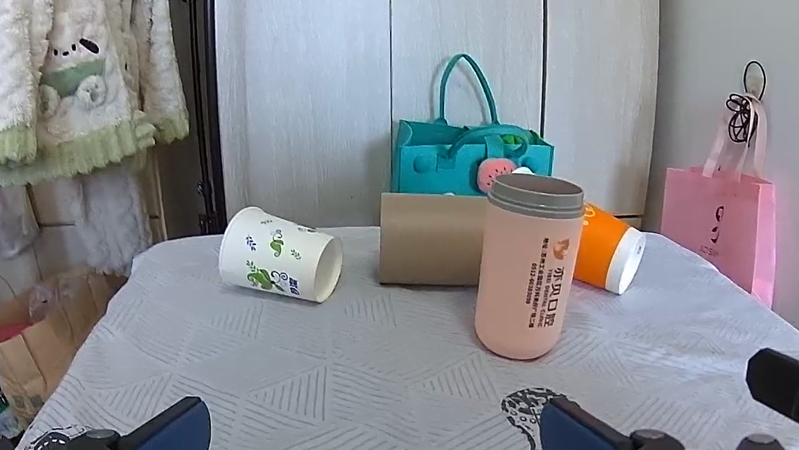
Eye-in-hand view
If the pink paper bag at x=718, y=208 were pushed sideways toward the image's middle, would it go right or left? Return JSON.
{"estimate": "left"}

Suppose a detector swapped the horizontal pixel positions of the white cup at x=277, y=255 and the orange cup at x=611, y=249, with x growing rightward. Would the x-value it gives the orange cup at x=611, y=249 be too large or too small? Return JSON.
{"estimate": "too small"}

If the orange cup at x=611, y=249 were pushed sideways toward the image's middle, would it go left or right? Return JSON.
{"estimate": "left"}

